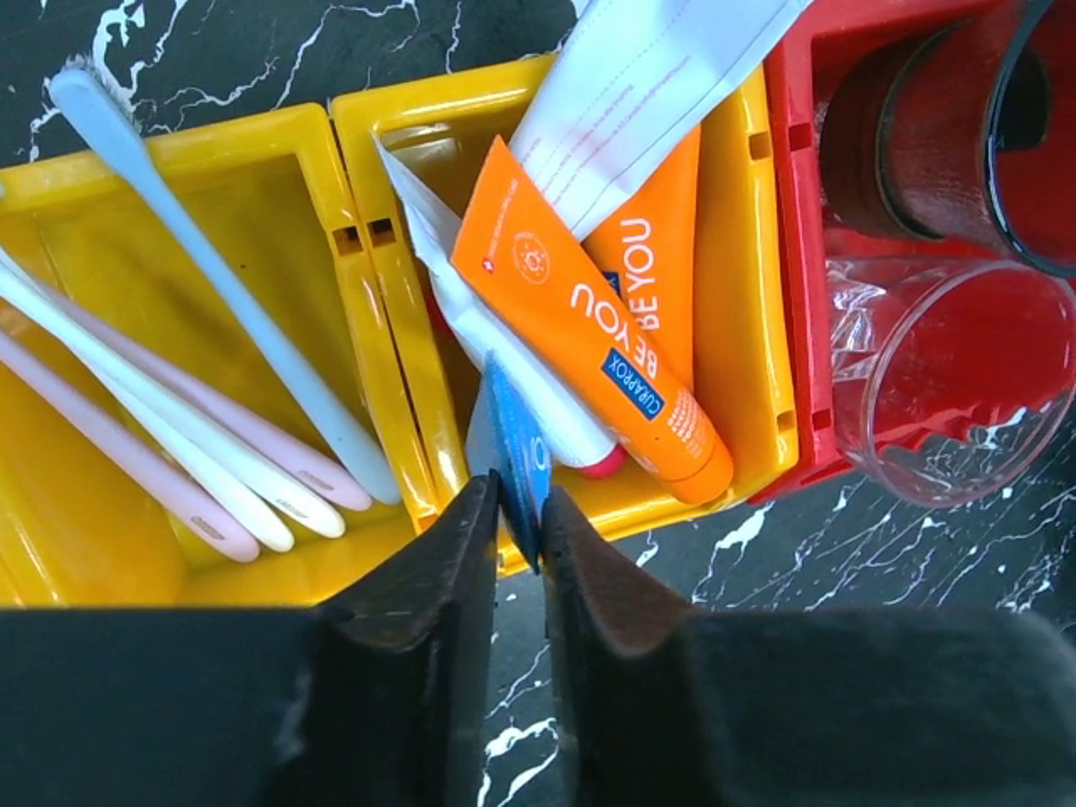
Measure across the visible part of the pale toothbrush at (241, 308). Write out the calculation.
Real size: about 17.4 cm
Edges: (60, 71), (391, 503)
Size in the image = sqrt((391 - 60)^2 + (503 - 71)^2) = 544 px
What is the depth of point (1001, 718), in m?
0.030
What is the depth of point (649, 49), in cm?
15.0
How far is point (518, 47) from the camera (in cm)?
24.0
